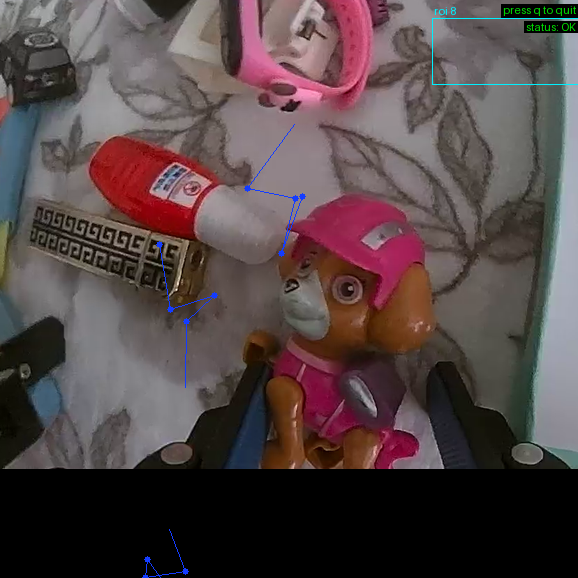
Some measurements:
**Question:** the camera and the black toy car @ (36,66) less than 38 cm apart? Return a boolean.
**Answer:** True

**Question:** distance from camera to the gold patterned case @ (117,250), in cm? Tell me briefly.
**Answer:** 14.2 cm from the camera.

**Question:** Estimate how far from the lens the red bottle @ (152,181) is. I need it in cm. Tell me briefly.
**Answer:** It's roughly 13.7 cm from the lens.

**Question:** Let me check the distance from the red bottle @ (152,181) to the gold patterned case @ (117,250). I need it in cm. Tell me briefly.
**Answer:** Roughly 2.7 cm.

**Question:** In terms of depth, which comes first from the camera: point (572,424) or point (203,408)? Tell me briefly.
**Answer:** That would be point (572,424).

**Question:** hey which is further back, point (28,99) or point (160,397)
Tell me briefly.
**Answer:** Point (28,99), I'd say.

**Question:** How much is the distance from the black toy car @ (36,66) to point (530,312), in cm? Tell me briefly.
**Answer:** Just about 22.3 cm.

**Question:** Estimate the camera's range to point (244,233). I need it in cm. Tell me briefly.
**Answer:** I'd estimate 13.0 cm.

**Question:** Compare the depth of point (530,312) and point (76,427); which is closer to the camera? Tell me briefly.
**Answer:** It's point (530,312).

